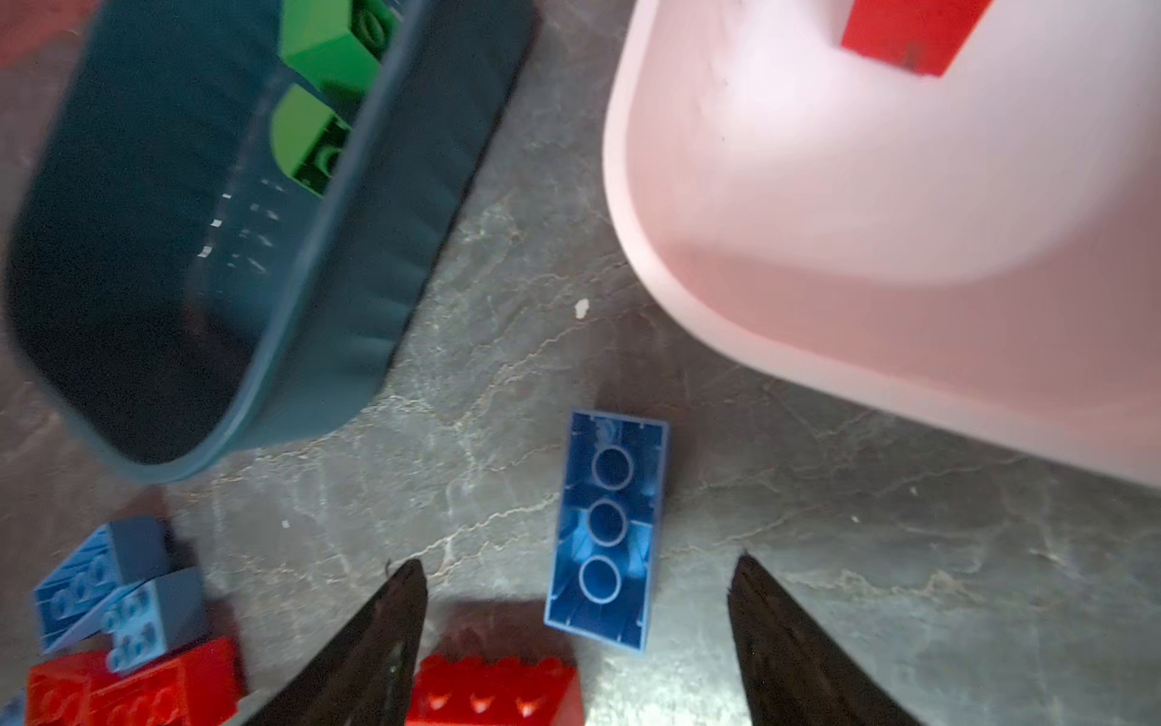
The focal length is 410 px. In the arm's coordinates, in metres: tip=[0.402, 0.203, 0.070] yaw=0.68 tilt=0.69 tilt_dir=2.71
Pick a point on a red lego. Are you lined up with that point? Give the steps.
Red lego: pixel (465, 691)
Where the gripper would land if it went straight down: (608, 540)
Gap right in the picture ≈ -0.049 m
Gap up in the picture ≈ -0.049 m
Picture right, in the arm's axes = (cos(yaw), sin(yaw)) = (cos(0.68), sin(0.68)) = (0.778, 0.629)
Picture up, in the arm's axes = (-sin(yaw), cos(yaw)) = (-0.629, 0.778)
Move = gap right × picture right + gap up × picture up = -0.049 × (0.778, 0.629) + (-0.049) × (-0.629, 0.778) = (-0.007, -0.069) m
Goal = tip + move = (0.402, 0.203) + (-0.007, -0.069) = (0.395, 0.134) m
Distance to move = √((-0.007)² + (-0.069)²) = 0.069 m
Lined up (within 0.02 m)? 0.069 ≥ 0.02, so no
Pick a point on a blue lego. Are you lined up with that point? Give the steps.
Blue lego: pixel (618, 447)
Where the gripper would land if it went straight down: (608, 540)
Gap right in the picture ≈ 0.004 m
Gap up in the picture ≈ 0.027 m
Picture right, in the arm's axes = (cos(yaw), sin(yaw)) = (cos(0.68), sin(0.68)) = (0.778, 0.629)
Picture up, in the arm's axes = (-sin(yaw), cos(yaw)) = (-0.629, 0.778)
Move = gap right × picture right + gap up × picture up = 0.004 × (0.778, 0.629) + 0.027 × (-0.629, 0.778) = (-0.014, 0.024) m
Goal = tip + move = (0.402, 0.203) + (-0.014, 0.024) = (0.388, 0.227) m
Distance to move = √((-0.014)² + 0.024²) = 0.028 m
Lined up (within 0.02 m)? 0.028 ≥ 0.02, so no
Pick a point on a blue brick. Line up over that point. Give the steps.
Blue brick: pixel (155, 621)
Where the gripper would land if it went straight down: (608, 540)
Gap right in the picture ≈ -0.214 m
Gap up in the picture ≈ -0.051 m
Picture right, in the arm's axes = (cos(yaw), sin(yaw)) = (cos(0.68), sin(0.68)) = (0.778, 0.629)
Picture up, in the arm's axes = (-sin(yaw), cos(yaw)) = (-0.629, 0.778)
Move = gap right × picture right + gap up × picture up = -0.214 × (0.778, 0.629) + (-0.051) × (-0.629, 0.778) = (-0.134, -0.174) m
Goal = tip + move = (0.402, 0.203) + (-0.134, -0.174) = (0.268, 0.029) m
Distance to move = √((-0.134)² + (-0.174)²) = 0.220 m
Lined up before the move (within 0.02 m)? 0.220 ≥ 0.02, so no
